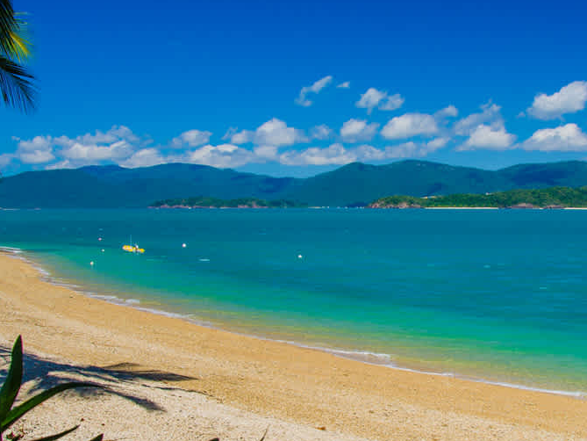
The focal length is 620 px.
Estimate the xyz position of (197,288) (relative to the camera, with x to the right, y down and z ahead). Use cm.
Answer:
(-450, 332, 3089)

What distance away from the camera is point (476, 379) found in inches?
546

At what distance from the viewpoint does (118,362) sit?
1248 cm

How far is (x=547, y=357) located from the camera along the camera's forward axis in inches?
631

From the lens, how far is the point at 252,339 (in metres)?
17.9

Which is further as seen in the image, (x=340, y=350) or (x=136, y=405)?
(x=340, y=350)

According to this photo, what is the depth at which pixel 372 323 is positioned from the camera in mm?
21505

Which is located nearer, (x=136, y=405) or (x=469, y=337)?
(x=136, y=405)

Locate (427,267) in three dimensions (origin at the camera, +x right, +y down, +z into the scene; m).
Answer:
(9.62, 3.36, 43.59)

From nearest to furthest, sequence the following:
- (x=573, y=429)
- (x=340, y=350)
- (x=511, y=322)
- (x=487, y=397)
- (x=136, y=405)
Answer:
1. (x=136, y=405)
2. (x=573, y=429)
3. (x=487, y=397)
4. (x=340, y=350)
5. (x=511, y=322)

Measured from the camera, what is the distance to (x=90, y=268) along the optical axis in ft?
134

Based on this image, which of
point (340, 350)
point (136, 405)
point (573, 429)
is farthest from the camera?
point (340, 350)

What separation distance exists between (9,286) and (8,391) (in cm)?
2709

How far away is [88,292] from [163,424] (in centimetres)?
2199

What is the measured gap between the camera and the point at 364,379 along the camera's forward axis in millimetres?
12944

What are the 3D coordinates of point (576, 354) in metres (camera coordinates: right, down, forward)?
(7.93, 3.75, 16.47)

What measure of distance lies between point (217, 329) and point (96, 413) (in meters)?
12.2

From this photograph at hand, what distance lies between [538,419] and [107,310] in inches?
622

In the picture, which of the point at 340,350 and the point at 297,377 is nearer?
the point at 297,377

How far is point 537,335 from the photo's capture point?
759 inches

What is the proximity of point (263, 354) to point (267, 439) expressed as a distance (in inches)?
336

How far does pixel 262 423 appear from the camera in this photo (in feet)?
25.8

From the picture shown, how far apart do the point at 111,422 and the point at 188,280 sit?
90.2 feet
